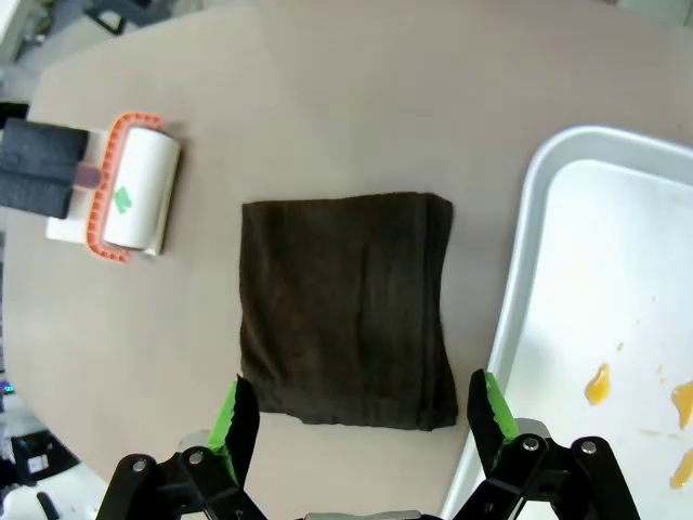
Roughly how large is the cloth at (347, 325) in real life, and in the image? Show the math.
Physical span ≈ 16.2 cm
Edges: (344, 199), (350, 425)
Apparent span = sqrt((350 - 344)^2 + (425 - 199)^2) = 226 px
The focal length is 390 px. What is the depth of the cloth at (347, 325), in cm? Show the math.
Depth = focal length * physical span / apparent span = 390 * 16.2 / 226 = 28.0 cm
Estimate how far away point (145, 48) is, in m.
0.377
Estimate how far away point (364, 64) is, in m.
0.276
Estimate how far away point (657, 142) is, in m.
0.177
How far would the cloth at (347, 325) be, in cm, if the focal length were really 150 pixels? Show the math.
Depth = focal length * physical span / apparent span = 150 * 16.2 / 226 = 10.8 cm
